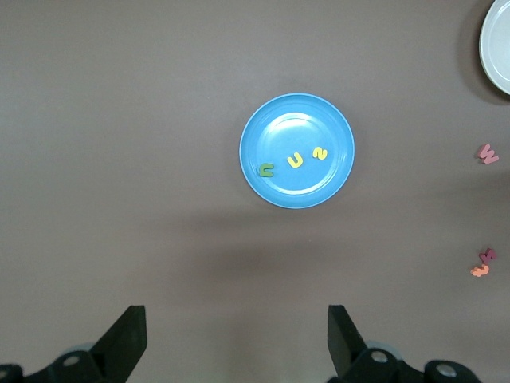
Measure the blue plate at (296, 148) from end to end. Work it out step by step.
Actual span ≈ 19.6 cm
Edges: (297, 93), (297, 208)
Span in pixels = 208 − 93 = 115 px
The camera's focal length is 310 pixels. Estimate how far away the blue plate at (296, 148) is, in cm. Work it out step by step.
Depth = focal length × actual span / span in pixels = 310 × 19.6 / 115 = 52.8 cm
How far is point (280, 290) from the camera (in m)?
0.599
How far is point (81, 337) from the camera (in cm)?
62.1
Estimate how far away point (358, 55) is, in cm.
52.1
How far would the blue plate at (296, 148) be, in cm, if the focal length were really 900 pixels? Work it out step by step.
Depth = focal length × actual span / span in pixels = 900 × 19.6 / 115 = 153.4 cm
